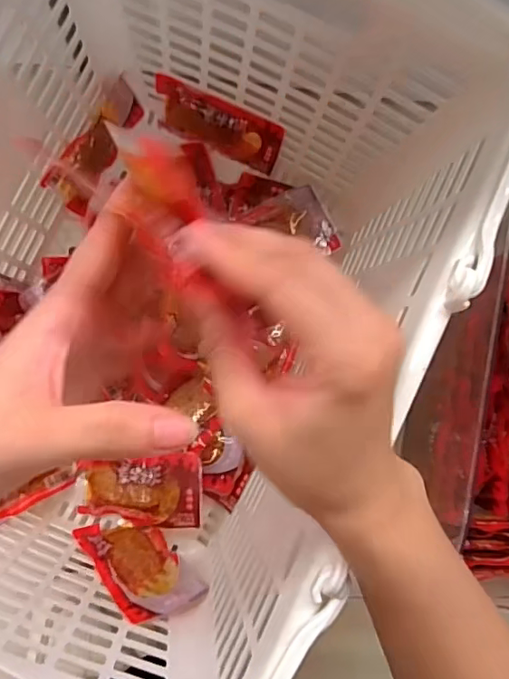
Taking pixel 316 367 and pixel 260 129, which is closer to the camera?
pixel 316 367

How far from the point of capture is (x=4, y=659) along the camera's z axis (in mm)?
287

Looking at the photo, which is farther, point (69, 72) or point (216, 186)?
point (216, 186)

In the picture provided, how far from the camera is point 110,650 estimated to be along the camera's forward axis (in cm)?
32.5

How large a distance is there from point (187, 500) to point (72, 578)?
10.2 centimetres

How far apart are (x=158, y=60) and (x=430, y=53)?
8.06 inches

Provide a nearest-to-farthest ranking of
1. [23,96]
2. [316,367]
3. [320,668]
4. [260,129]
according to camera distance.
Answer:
[316,367] → [23,96] → [260,129] → [320,668]

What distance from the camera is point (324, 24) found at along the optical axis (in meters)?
0.319

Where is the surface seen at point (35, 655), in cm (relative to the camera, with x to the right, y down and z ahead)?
(-12.4, 18.0, 29.9)

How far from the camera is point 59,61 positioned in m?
0.365

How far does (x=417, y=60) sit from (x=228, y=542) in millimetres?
380

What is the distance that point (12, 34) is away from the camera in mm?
313

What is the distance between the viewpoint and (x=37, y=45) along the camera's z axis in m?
0.340

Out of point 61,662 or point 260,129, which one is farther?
point 260,129

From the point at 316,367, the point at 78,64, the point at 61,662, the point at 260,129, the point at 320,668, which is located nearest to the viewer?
the point at 316,367

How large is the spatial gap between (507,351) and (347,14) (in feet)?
0.899

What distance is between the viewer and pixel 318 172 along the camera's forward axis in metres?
0.454

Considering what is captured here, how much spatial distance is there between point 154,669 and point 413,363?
0.244m

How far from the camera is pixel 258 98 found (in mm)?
403

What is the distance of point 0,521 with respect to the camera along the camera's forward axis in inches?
15.50

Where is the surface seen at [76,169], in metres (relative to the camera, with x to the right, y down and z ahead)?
(-0.146, -0.139, 0.431)

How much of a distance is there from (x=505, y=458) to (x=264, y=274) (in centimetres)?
33.0

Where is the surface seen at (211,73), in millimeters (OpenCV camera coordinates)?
(-33, -201, 399)
